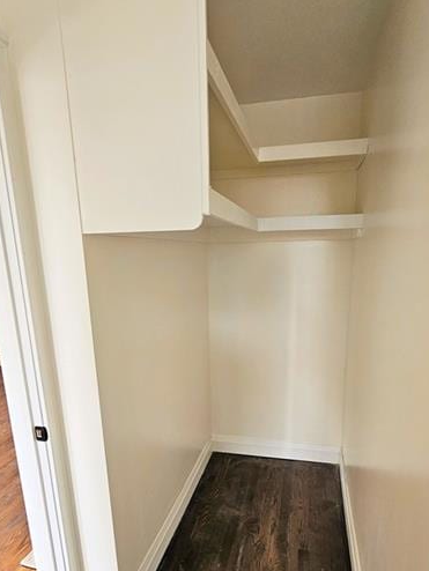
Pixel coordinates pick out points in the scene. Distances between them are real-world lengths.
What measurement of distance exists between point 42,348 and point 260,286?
1628 mm

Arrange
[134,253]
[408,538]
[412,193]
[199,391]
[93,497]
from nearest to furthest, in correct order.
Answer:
[408,538] → [412,193] → [93,497] → [134,253] → [199,391]

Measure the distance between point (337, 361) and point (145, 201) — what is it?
1850 millimetres

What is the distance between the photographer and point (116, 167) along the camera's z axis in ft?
4.06

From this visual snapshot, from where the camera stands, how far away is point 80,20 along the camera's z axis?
122 cm

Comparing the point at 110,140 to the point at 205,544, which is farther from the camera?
the point at 205,544

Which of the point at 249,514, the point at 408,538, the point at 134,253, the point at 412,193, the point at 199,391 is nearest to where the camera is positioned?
the point at 408,538

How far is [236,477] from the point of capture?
8.07 feet

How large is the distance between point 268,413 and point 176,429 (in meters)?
0.88

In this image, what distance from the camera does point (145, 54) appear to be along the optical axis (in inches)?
46.6

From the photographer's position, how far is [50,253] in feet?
4.28

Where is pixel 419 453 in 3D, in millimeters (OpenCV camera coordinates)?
(496, 412, 901)

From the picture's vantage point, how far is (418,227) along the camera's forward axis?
107 cm

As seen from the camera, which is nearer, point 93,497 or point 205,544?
point 93,497

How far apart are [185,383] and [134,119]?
4.86 feet

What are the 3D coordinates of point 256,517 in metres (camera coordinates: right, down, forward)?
(0.24, 1.34, 2.07)

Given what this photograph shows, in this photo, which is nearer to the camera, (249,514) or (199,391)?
(249,514)

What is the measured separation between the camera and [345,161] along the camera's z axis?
2.36 metres

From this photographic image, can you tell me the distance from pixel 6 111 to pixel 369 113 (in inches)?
64.9

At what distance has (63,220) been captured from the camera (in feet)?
4.21

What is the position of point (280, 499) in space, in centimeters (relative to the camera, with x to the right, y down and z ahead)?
(40, 132, 222)

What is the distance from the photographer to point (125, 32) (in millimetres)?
1192

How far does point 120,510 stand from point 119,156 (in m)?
1.28
